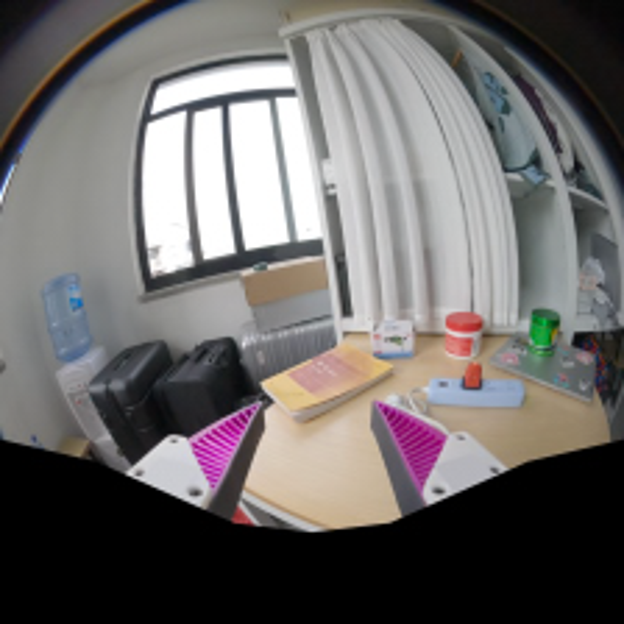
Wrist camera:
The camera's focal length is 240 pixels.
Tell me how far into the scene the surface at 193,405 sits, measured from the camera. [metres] 0.707
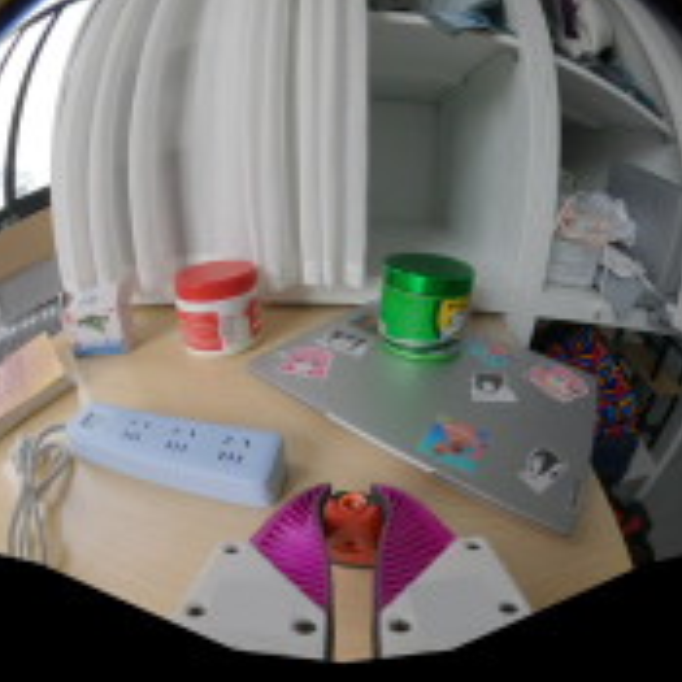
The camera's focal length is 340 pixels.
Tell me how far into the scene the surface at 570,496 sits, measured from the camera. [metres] 0.173
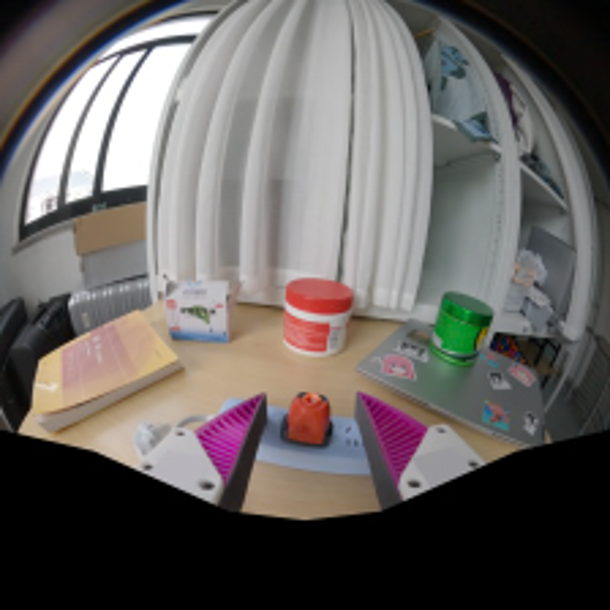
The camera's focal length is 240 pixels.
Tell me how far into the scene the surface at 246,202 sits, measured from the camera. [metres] 0.333
